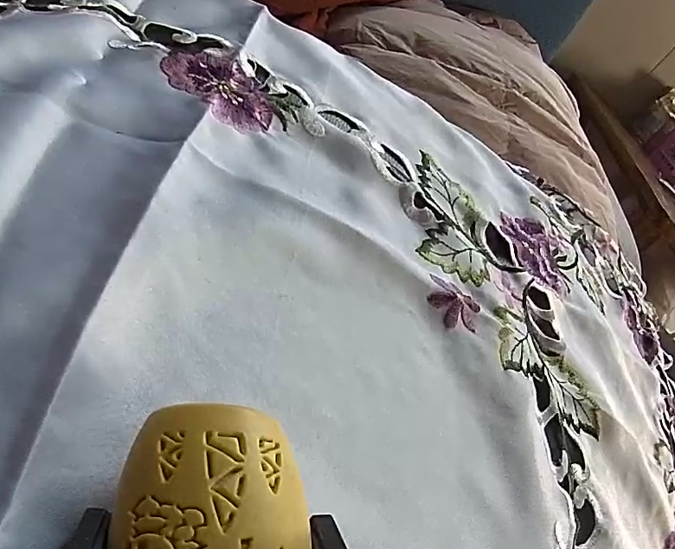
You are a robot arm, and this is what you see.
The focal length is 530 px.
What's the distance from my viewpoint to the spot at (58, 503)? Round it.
0.10m.

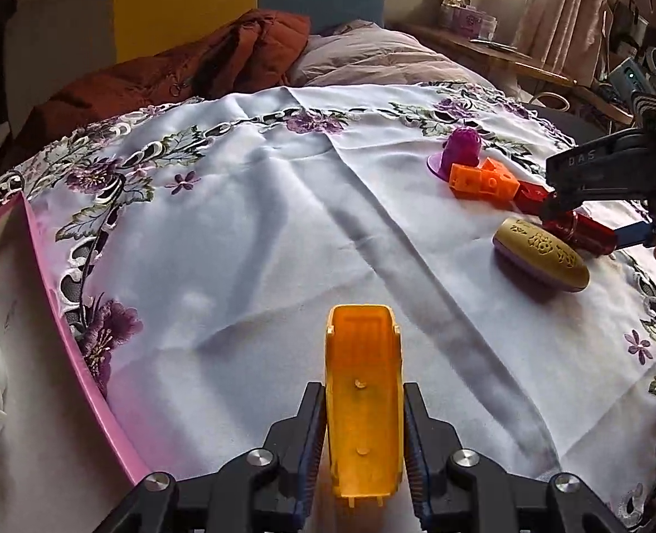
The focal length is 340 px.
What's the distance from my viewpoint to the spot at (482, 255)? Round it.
0.21m.

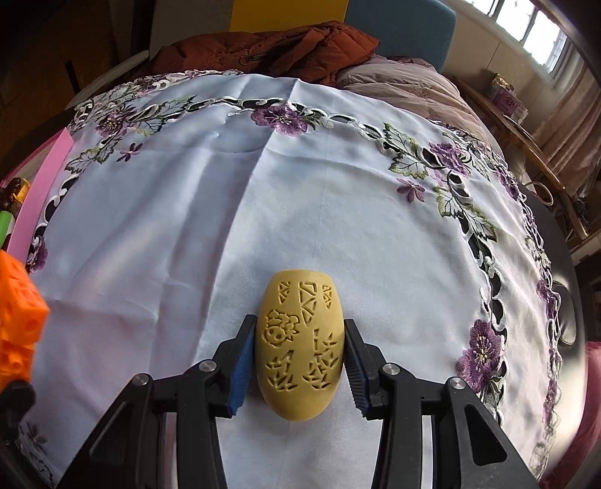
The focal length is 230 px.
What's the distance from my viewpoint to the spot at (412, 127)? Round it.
0.24m.

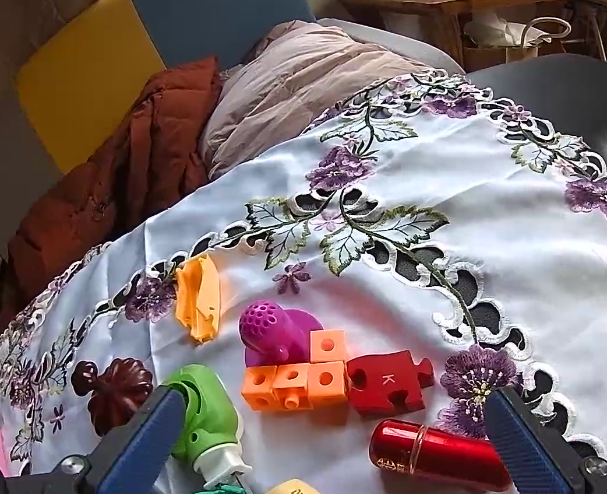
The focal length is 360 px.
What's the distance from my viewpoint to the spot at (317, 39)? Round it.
0.54m.

